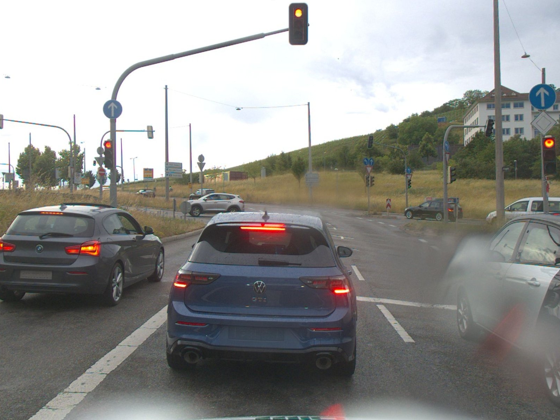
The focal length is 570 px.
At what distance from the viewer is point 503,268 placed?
237 inches

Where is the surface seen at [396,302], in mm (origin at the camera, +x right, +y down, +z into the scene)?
(1958, 1486, 9568)

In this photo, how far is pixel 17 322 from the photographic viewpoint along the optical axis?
23.3 ft

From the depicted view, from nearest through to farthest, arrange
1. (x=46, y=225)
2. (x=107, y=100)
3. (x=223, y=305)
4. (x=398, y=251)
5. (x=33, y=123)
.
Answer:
(x=223, y=305) < (x=46, y=225) < (x=107, y=100) < (x=398, y=251) < (x=33, y=123)

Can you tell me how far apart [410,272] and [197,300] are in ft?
34.4

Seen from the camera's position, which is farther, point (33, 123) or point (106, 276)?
point (33, 123)

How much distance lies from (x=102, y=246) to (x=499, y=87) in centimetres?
2466

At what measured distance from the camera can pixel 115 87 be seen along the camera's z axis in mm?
17635

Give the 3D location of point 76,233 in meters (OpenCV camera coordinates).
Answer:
(-2.89, 0.32, 7.98)

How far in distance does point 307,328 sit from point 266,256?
0.67 meters

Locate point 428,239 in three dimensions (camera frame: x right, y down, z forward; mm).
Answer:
(6444, 1235, 24679)

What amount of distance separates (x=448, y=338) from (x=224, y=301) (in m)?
3.49

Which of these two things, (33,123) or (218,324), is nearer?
(218,324)

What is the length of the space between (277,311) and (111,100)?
47.8 feet

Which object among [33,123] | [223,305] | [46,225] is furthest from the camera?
[33,123]

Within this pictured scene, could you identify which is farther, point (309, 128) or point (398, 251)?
point (309, 128)

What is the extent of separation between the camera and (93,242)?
7.95 m

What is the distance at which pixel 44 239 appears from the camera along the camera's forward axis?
777 centimetres

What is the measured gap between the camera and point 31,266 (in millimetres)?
7728

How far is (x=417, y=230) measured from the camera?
27.4 metres

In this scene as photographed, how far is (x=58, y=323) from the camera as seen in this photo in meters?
7.36

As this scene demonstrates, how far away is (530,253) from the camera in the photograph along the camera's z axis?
5731 mm

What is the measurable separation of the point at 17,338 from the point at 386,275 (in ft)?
29.8
